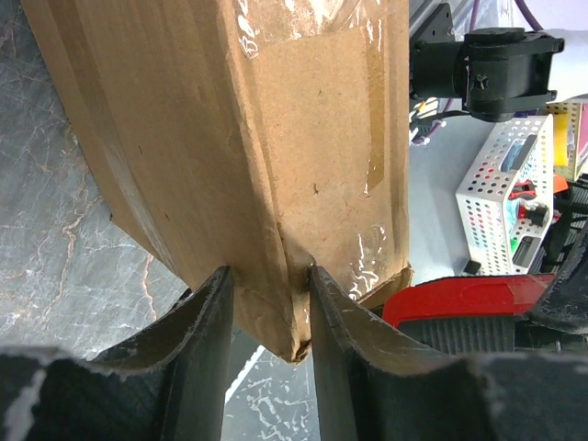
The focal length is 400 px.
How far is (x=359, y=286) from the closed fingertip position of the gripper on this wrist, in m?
0.041

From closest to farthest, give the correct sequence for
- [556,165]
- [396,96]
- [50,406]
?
[50,406], [396,96], [556,165]

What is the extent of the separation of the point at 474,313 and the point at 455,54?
388 mm

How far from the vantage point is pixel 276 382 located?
454 millimetres

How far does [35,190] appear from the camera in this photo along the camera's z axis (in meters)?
0.235

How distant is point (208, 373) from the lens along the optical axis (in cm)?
8.5

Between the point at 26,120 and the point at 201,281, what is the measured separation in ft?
0.490

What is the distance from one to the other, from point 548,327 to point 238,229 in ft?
0.319

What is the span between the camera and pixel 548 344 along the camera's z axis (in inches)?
4.93

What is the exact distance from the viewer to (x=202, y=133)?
4.83 inches

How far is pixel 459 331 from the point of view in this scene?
0.449ft

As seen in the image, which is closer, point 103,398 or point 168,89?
point 103,398

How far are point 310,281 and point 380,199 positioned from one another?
0.163 ft

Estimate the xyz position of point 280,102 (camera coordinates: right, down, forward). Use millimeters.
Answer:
(-4, -34, 114)

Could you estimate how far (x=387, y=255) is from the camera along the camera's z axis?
6.74 inches

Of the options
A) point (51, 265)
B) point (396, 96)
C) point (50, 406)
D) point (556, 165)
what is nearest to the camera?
point (50, 406)

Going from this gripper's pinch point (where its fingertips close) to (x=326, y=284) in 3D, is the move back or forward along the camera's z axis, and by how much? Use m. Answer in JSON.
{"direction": "back", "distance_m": 0.031}

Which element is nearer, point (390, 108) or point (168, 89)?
point (168, 89)

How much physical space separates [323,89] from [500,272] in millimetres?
779

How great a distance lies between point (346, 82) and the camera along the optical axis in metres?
0.128

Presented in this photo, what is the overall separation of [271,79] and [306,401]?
1.588 ft

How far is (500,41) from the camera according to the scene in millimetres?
395

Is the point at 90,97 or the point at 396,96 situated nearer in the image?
the point at 396,96

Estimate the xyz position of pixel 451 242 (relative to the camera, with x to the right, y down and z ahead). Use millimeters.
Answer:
(285, 39, 735)

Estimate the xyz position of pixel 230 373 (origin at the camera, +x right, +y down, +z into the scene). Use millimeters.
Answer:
(-65, 154, 397)

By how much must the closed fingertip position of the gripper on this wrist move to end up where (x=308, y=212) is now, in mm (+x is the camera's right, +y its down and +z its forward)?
(14, -22, -15)

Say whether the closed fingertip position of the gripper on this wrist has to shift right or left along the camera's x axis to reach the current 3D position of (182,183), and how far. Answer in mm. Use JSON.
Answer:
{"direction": "left", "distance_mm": 33}
